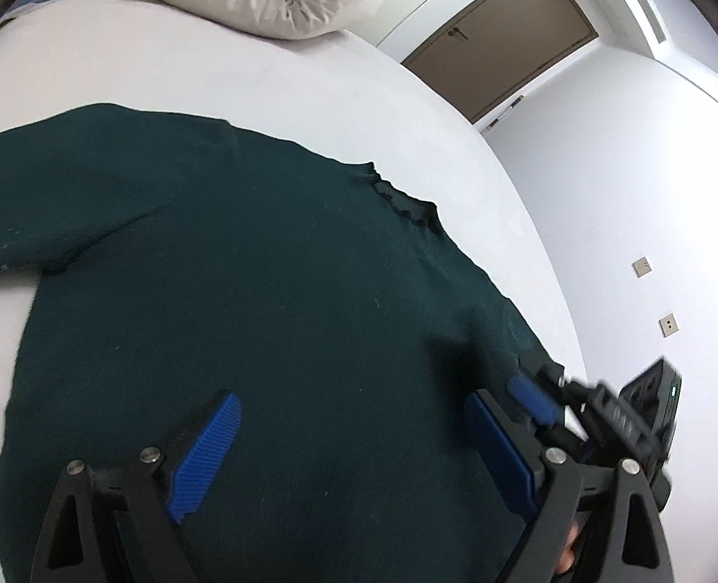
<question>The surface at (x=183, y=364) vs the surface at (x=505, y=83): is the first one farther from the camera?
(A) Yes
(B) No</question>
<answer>B</answer>
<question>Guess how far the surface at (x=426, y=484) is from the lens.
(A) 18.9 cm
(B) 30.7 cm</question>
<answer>A</answer>
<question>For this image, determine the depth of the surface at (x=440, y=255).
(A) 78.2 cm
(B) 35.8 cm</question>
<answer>B</answer>
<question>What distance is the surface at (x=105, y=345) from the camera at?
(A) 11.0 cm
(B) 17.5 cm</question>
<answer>A</answer>
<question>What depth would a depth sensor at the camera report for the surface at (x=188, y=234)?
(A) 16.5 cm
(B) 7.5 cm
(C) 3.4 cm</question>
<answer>A</answer>
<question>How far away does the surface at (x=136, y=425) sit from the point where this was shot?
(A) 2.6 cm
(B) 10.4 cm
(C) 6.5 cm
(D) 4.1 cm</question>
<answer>B</answer>
